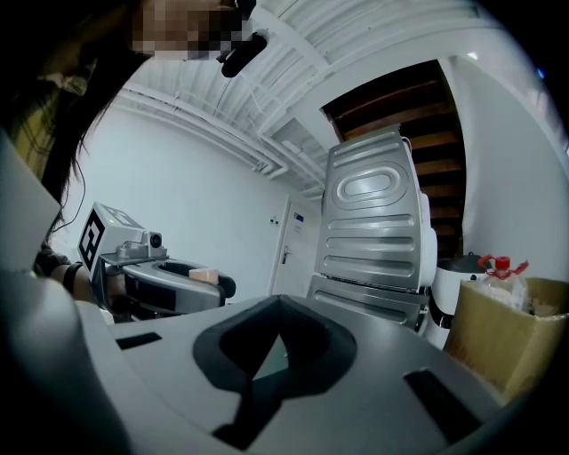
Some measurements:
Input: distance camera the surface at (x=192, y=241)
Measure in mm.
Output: Roughly 1465mm.
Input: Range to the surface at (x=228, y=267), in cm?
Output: Maybe 173.3cm.
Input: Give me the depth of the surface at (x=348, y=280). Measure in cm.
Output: The camera is 52.3cm from the surface at (x=348, y=280).
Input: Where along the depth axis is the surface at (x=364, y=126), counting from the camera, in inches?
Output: Maybe 42.4in.
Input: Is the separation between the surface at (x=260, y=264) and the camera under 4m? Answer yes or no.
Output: yes
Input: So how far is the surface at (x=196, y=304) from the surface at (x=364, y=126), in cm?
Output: I get 175.7cm.
